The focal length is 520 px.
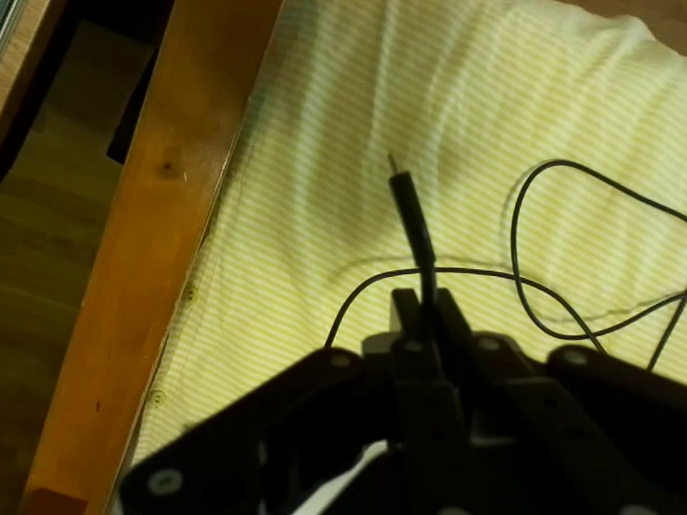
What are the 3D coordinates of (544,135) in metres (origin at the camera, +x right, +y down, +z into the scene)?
(0.174, -0.106, 0.459)

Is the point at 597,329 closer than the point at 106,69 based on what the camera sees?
Yes

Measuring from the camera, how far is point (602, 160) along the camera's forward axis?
467 mm

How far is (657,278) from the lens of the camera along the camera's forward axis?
0.50 meters

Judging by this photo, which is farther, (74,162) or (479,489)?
(74,162)

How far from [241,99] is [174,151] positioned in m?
0.06

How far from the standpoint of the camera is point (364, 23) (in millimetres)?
435

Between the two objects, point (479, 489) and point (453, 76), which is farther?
point (453, 76)

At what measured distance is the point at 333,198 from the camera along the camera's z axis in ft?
1.53

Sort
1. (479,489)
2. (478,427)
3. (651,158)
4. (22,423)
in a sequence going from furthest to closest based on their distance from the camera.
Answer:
1. (22,423)
2. (651,158)
3. (478,427)
4. (479,489)

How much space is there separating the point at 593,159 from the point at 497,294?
146mm

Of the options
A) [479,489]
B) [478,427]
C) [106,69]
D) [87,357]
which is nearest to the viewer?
[479,489]

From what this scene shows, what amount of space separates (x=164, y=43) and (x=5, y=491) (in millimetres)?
1729

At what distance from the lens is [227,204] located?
465 millimetres

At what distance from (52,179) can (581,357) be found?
4.669 ft

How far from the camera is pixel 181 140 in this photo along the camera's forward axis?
1.166 ft

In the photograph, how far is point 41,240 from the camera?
4.377 ft

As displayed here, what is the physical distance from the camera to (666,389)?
111mm

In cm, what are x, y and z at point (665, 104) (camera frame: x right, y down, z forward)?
(27.6, -13.2, 45.9)

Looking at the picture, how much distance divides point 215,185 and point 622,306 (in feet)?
1.29

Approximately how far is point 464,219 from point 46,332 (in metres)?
1.33

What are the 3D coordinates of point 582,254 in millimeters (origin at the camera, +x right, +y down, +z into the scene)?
(220, -3, 489)

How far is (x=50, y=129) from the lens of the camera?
125.9 centimetres
